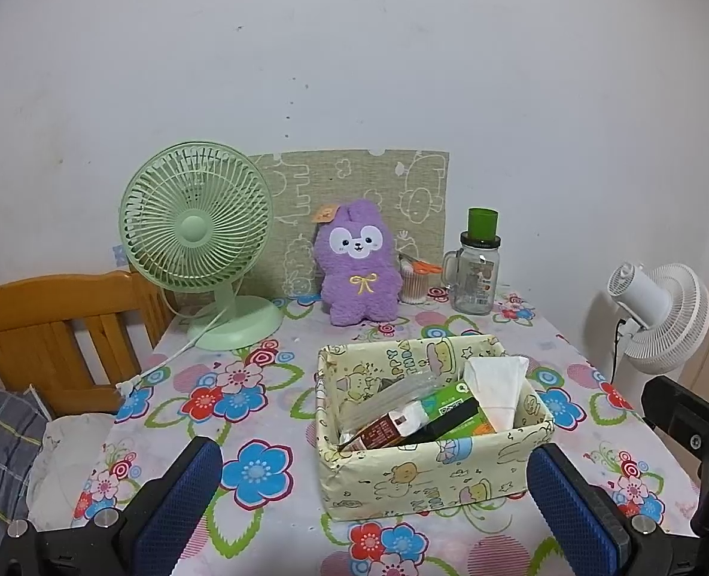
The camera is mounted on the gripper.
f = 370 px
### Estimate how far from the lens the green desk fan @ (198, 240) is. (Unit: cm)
Somewhere near 44.8 centimeters.

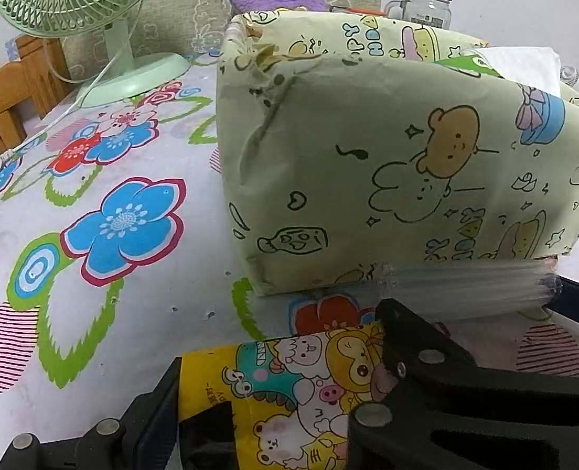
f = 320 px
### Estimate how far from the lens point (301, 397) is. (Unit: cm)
Somewhere near 8.8 centimeters.

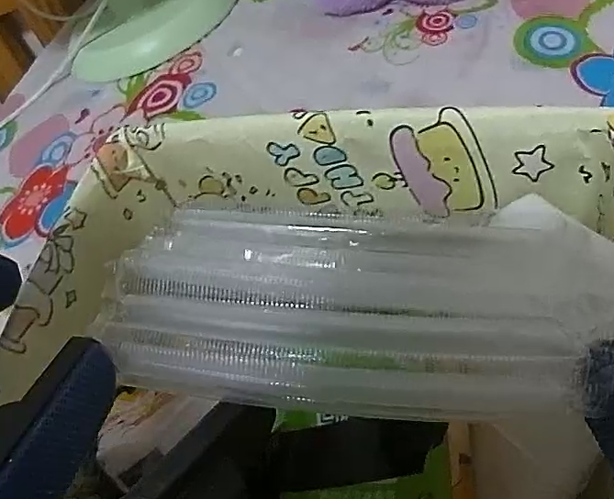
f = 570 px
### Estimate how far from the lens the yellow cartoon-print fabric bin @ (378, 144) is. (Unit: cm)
Somewhere near 18.5 centimeters.

